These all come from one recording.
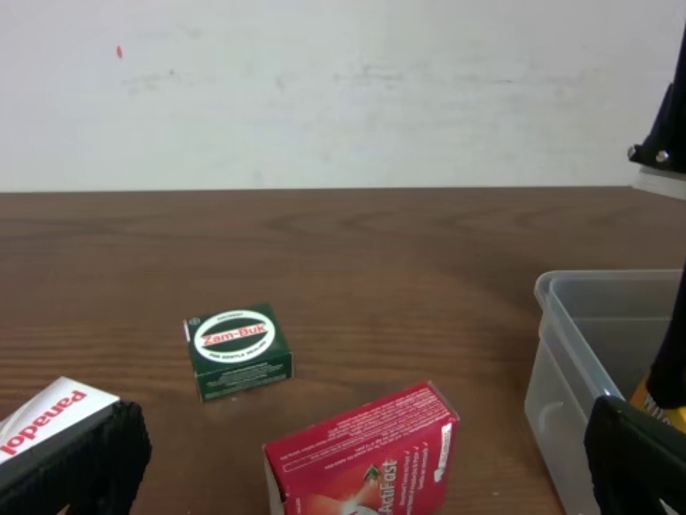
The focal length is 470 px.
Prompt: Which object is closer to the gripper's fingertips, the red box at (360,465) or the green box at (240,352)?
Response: the red box

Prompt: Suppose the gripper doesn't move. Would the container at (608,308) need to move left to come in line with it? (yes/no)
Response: yes

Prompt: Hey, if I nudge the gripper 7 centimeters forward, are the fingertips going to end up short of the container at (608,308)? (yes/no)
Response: yes

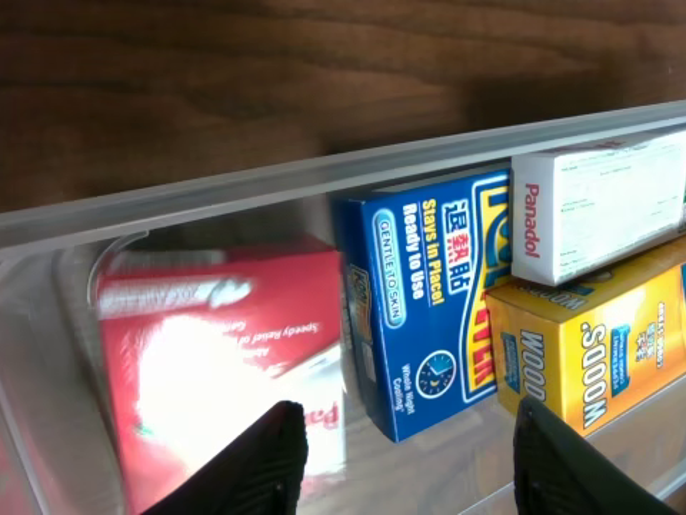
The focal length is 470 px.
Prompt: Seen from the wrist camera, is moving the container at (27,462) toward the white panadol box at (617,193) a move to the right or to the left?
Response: right

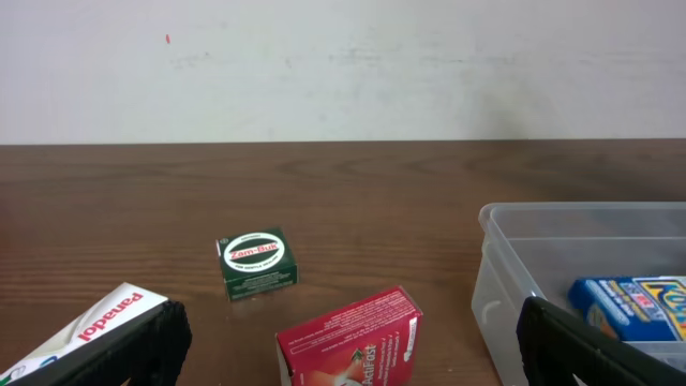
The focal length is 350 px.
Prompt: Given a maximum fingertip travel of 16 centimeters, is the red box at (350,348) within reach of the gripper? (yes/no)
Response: yes

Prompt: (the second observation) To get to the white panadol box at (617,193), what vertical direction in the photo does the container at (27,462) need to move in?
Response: up

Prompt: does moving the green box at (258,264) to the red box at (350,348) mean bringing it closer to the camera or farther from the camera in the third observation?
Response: closer

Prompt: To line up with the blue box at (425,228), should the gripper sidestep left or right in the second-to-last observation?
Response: right

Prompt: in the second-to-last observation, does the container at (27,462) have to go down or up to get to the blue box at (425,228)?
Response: up

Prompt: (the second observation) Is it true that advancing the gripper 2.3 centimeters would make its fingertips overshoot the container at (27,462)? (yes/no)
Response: no

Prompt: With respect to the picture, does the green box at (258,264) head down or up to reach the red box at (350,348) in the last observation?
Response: down

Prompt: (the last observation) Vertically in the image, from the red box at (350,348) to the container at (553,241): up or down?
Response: up

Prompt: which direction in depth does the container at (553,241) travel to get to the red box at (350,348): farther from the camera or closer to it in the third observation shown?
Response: closer

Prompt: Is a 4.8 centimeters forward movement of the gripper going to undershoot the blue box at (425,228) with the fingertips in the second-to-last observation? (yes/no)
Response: yes

